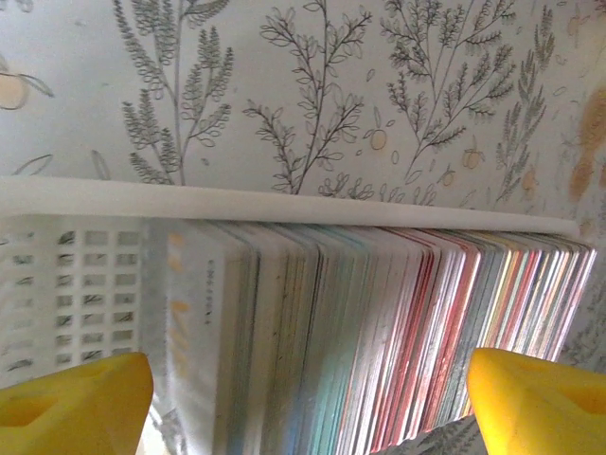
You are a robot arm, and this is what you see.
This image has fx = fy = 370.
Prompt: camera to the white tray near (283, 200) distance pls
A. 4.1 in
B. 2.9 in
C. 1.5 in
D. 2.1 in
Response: A. 4.1 in

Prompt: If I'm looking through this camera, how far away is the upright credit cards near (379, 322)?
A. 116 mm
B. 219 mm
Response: A. 116 mm

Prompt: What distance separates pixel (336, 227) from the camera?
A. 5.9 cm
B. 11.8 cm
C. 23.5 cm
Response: B. 11.8 cm

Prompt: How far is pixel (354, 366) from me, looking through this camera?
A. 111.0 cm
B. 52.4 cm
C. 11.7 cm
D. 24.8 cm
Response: C. 11.7 cm

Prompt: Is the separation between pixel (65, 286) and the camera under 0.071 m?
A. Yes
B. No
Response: B. No

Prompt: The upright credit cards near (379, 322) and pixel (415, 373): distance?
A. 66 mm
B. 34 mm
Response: B. 34 mm

